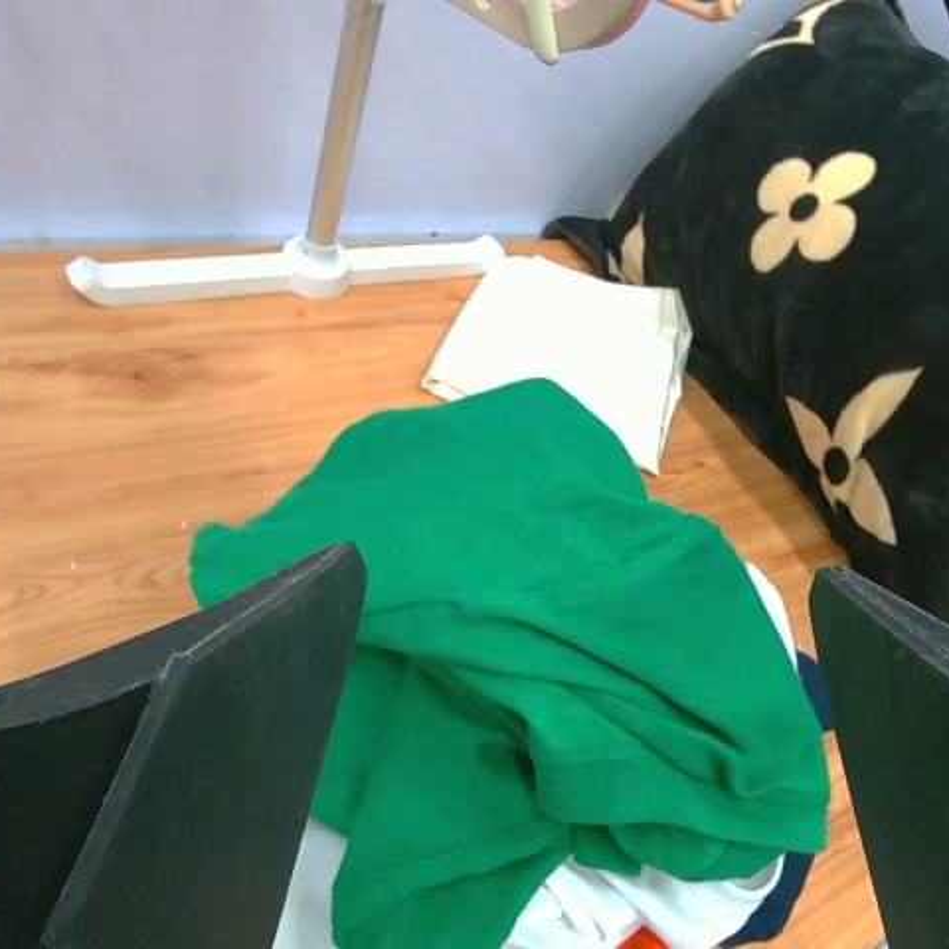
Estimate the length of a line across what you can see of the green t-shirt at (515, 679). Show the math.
Physical size ≈ 18.6 cm
Endpoints: (406, 409), (590, 865)
Size in pixels = sqrt((590 - 406)^2 + (865 - 409)^2) = 492 px
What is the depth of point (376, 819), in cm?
24.3
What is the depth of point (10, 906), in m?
0.07
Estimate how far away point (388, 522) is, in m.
0.25
